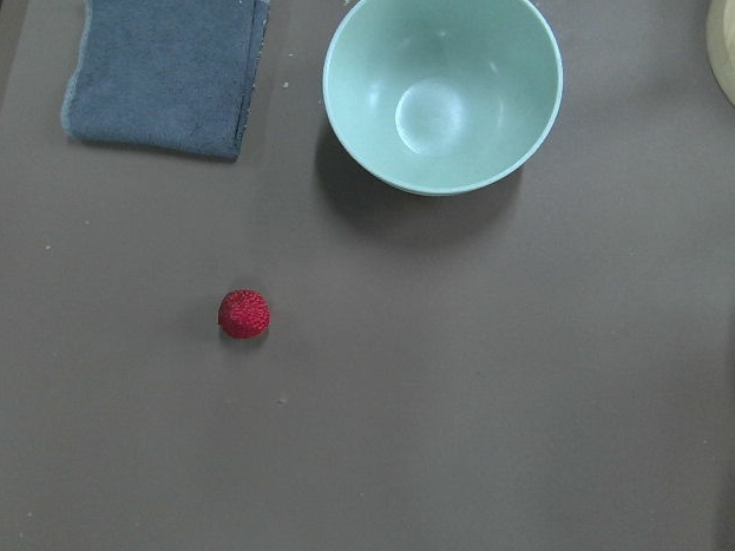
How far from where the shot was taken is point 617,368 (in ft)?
1.10

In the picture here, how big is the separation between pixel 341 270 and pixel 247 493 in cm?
15.2

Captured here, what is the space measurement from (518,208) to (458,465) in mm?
166

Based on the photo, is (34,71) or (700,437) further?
(34,71)

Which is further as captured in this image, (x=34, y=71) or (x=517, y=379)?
(x=34, y=71)

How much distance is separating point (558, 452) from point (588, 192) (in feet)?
0.54

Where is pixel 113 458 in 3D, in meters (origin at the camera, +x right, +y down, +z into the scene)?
(-0.163, 0.118, 0.350)

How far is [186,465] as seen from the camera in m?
0.35

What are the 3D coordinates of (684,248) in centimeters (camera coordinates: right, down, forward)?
(19.8, -1.7, 34.1)

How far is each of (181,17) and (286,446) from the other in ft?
0.98

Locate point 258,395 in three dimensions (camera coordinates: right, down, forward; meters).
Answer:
(-0.069, 0.077, 0.349)

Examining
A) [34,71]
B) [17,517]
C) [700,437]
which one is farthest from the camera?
[34,71]

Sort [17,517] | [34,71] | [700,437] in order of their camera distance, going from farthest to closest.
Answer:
[34,71] → [17,517] → [700,437]

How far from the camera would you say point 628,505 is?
1.069 feet

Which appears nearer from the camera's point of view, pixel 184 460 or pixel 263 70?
pixel 184 460

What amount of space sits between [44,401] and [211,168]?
189 mm

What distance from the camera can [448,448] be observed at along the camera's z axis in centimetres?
33.7

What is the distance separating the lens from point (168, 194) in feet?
1.21

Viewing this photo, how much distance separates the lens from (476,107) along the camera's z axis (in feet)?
1.16

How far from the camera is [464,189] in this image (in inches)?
11.65

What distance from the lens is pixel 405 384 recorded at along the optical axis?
34.3 cm

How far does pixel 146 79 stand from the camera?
0.37 meters

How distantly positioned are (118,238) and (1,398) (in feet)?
0.43
